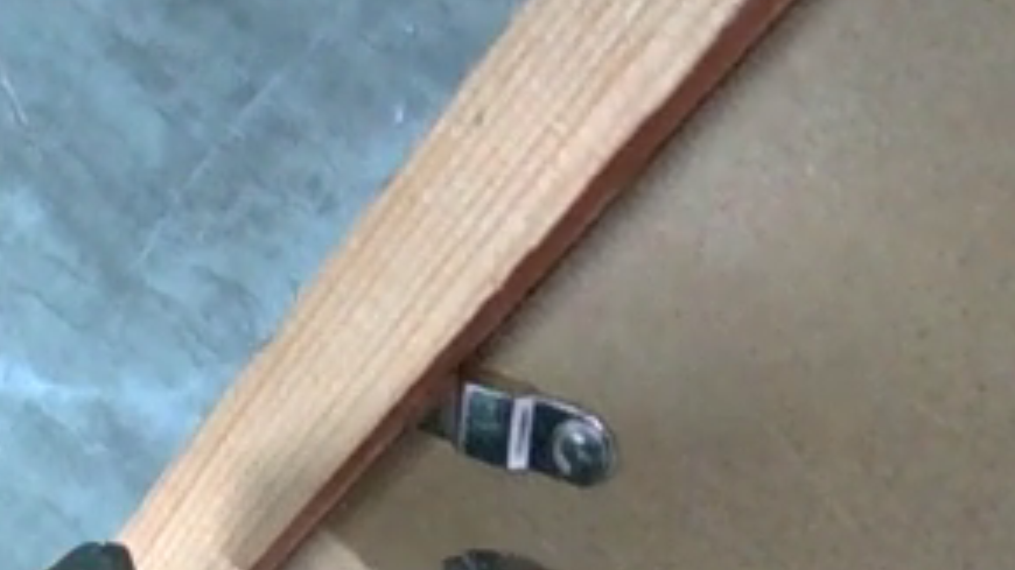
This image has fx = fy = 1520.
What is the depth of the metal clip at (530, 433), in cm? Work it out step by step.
Real size: about 1.8 cm
Edges: (435, 410), (615, 455)
Apparent size = sqrt((615 - 435)^2 + (455 - 410)^2) = 186 px
Distance from the camera = focal length * real size / apparent size = 1520 * 1.8 / 186 = 14.7 cm
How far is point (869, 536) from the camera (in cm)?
12.6
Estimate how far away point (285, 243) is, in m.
0.17
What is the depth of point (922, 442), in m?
0.12
